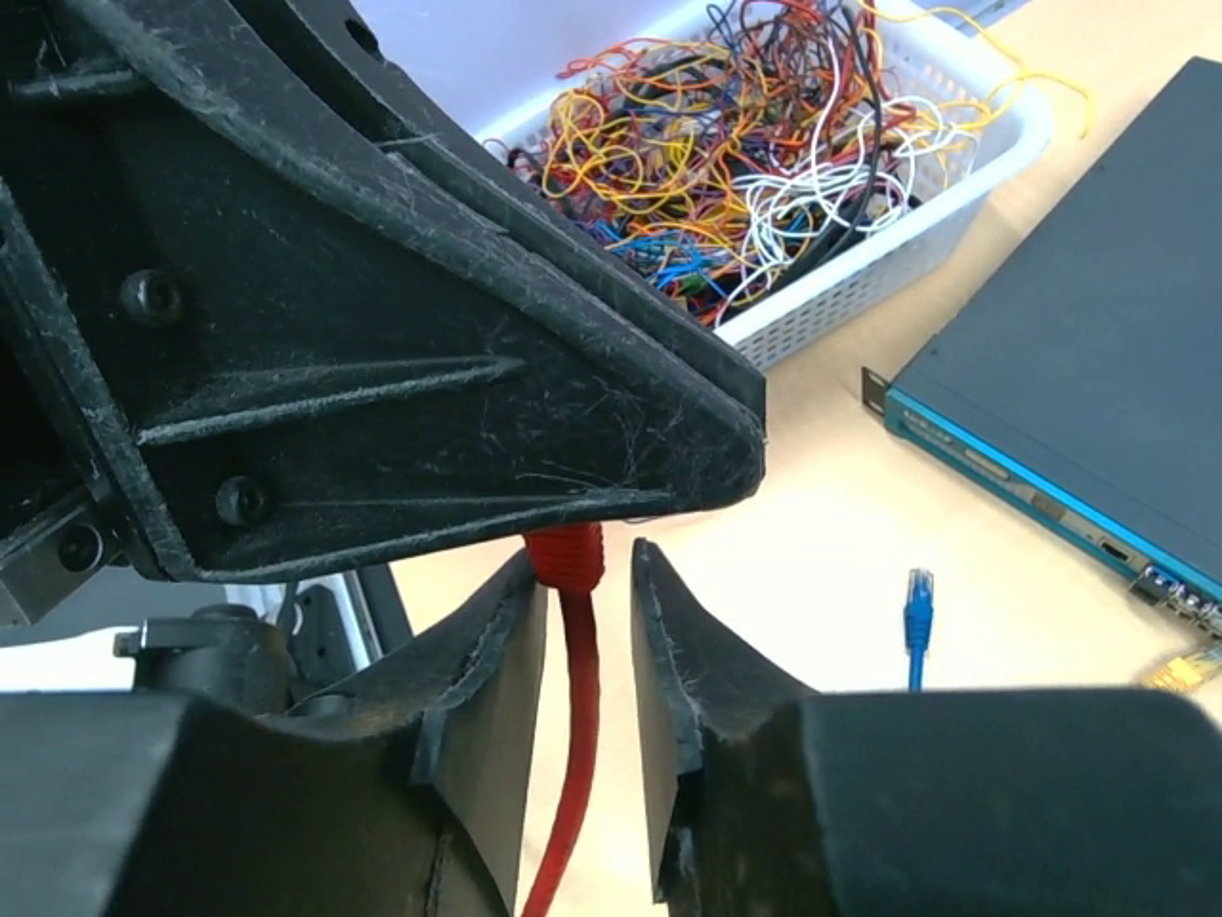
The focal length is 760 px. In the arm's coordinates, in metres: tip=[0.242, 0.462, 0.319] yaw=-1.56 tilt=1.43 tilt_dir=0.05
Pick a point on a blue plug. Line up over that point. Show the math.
Blue plug: pixel (919, 610)
Where the gripper would land: (588, 561)
Offset right in the picture ≈ 0.090 m
Offset up in the picture ≈ 0.076 m (measured parallel to the ground, though from here the point appears below the landing spot)
Picture right, in the arm's axes = (cos(yaw), sin(yaw)) = (cos(-1.56), sin(-1.56)) = (0.011, -1.000)
Picture up, in the arm's axes = (-sin(yaw), cos(yaw)) = (1.000, 0.011)
Move = offset right × picture right + offset up × picture up = 0.090 × (0.011, -1.000) + 0.076 × (1.000, 0.011) = (0.077, -0.089) m
Target = tip + move = (0.242, 0.462) + (0.077, -0.089) = (0.319, 0.373) m
Distance to move = √(0.077² + (-0.089)²) = 0.118 m
Lined up to begin with (within 0.02 m)? 0.118 ≥ 0.02, so no
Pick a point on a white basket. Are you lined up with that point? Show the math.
White basket: pixel (936, 62)
Where the gripper would land: (588, 561)
Offset right in the picture ≈ 0.153 m
Offset up in the picture ≈ 0.353 m
Picture right, in the arm's axes = (cos(yaw), sin(yaw)) = (cos(-1.56), sin(-1.56)) = (0.011, -1.000)
Picture up, in the arm's axes = (-sin(yaw), cos(yaw)) = (1.000, 0.011)
Move = offset right × picture right + offset up × picture up = 0.153 × (0.011, -1.000) + 0.353 × (1.000, 0.011) = (0.355, -0.149) m
Target = tip + move = (0.242, 0.462) + (0.355, -0.149) = (0.597, 0.313) m
Distance to move = √(0.355² + (-0.149)²) = 0.385 m
Lined up (within 0.02 m)? 0.385 ≥ 0.02, so no
